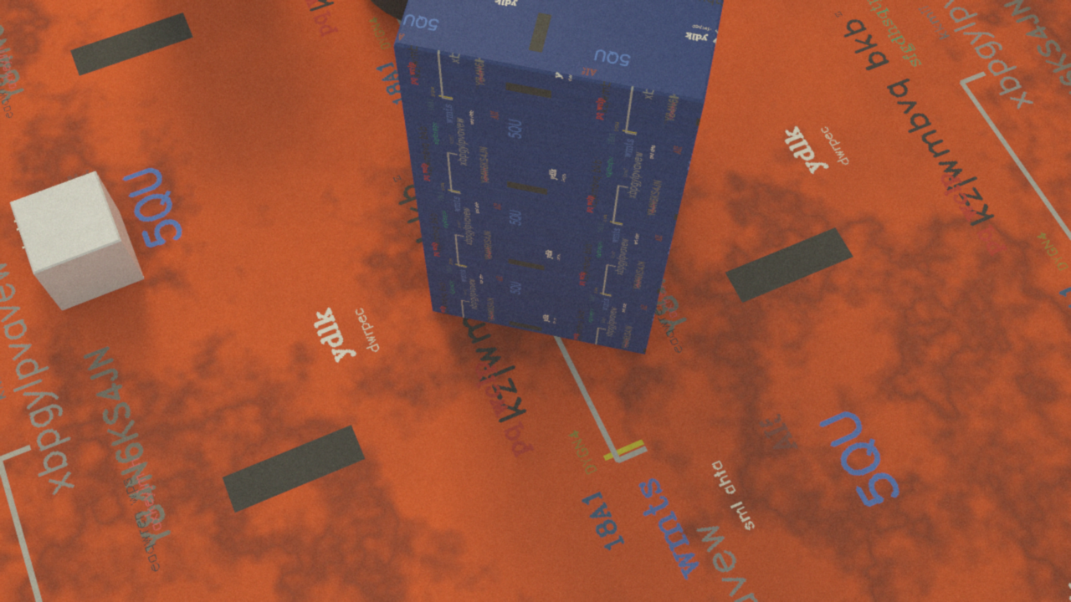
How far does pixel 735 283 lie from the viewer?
0.539 meters

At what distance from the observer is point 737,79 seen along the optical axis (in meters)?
0.583

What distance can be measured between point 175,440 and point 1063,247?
0.384 metres

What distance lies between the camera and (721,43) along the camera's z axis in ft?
1.943

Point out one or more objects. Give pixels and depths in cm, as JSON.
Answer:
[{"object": "cube", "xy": [76, 241], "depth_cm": 50.3}]

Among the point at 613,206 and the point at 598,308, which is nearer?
the point at 613,206

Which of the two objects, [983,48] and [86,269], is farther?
[983,48]

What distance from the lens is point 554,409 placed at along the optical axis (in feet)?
1.685

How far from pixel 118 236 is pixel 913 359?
1.077 ft

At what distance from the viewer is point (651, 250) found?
44.1 centimetres

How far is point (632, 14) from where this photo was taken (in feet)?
1.211

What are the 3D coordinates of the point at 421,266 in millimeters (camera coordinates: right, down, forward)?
(-49, -15, 540)

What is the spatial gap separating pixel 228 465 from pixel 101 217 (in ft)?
0.368

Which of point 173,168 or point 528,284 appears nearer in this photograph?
point 528,284

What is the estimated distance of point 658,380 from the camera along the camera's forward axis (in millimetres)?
519

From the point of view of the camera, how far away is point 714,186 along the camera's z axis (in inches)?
22.01

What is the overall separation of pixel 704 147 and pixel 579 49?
0.701ft

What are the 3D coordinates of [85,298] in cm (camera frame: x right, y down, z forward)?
(-18.8, -0.1, 52.8)
